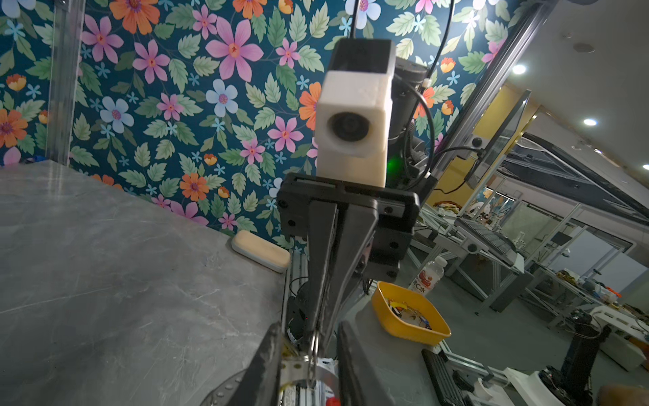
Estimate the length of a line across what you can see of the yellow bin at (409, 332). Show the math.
Actual size ~ 25.6 cm
Edge pixels: (372, 302), (449, 330)
Apparent size = sqrt((449 - 372)**2 + (330 - 302)**2) = 82 px
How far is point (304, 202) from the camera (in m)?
0.167
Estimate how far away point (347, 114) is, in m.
0.110
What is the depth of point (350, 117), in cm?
11.1
